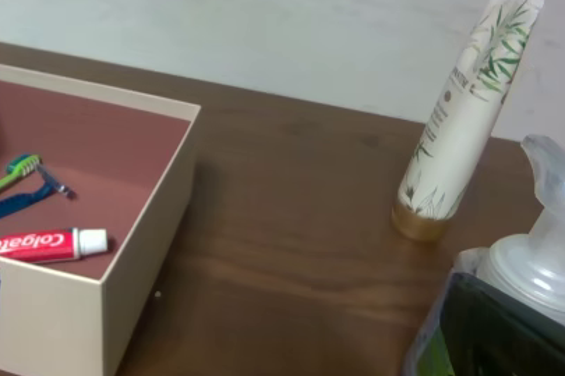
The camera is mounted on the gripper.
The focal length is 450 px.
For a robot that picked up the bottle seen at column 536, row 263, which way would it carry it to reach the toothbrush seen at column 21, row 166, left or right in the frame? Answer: Left
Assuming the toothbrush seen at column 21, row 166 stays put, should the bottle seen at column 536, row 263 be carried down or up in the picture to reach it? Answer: Up
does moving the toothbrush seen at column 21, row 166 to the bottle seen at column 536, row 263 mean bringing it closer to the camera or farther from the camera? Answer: Closer
